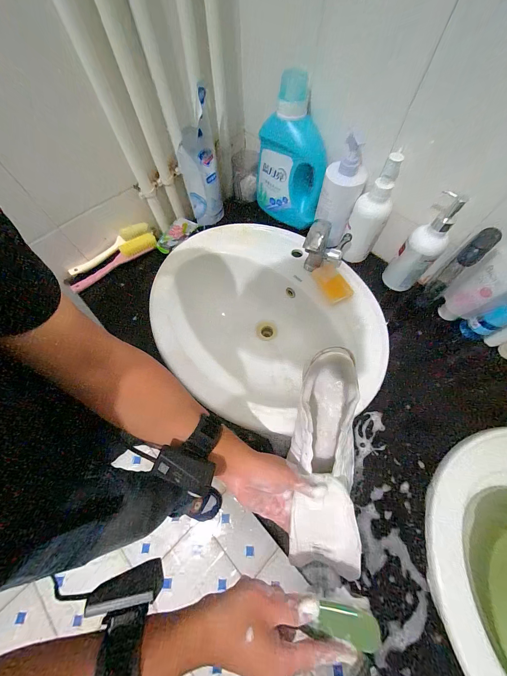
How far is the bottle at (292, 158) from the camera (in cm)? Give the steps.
Edge pixels: (297, 68), (288, 226)
True size across the line of sight ~ 35.3 cm
Size in the image = sqrt((297 - 288)**2 + (226 - 68)**2) = 158 px
Focal length ~ 240 px
Depth = focal length * true size / size in the image = 240 * 35.3 / 158 = 53.6 cm
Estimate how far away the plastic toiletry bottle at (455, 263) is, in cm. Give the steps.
Edge pixels: (417, 304), (498, 228)
True size across the line of sight ~ 20.4 cm
Size in the image = sqrt((498 - 417)**2 + (304 - 228)**2) = 111 px
Depth = focal length * true size / size in the image = 240 * 20.4 / 111 = 44.1 cm
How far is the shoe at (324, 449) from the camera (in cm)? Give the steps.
Edge pixels: (336, 347), (340, 576)
True size across the line of sight ~ 33.4 cm
Size in the image = sqrt((340 - 336)**2 + (576 - 347)**2) = 229 px
Depth = focal length * true size / size in the image = 240 * 33.4 / 229 = 35.0 cm
